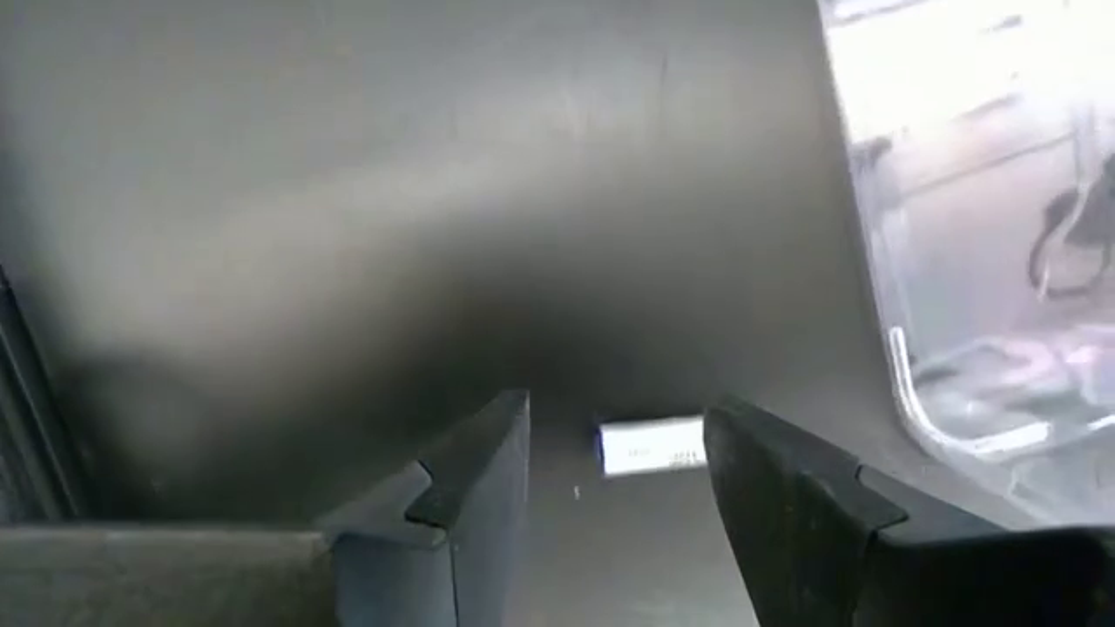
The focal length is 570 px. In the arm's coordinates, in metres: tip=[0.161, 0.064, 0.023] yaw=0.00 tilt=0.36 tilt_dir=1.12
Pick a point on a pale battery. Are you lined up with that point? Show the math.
Pale battery: pixel (654, 446)
Spot straight below the gripper: (586, 394)
Offset right in the picture ≈ 0.017 m
Offset up in the picture ≈ -0.014 m
Picture right, in the arm's axes = (cos(yaw), sin(yaw)) = (cos(0.00), sin(0.00)) = (1.000, 0.000)
Picture up, in the arm's axes = (-sin(yaw), cos(yaw)) = (0.000, 1.000)
Move = offset right * picture right + offset up * picture up = 0.017 * (1.000, 0.000) + (-0.014) * (0.000, 1.000) = (0.017, -0.014) m
Target = tip + move = (0.161, 0.064) + (0.017, -0.014) = (0.178, 0.050) m
Distance to move = sqrt(0.017^2 + (-0.014)^2) = 0.022 m
Lined up (within 0.02 m)? 0.022 >= 0.02, so no
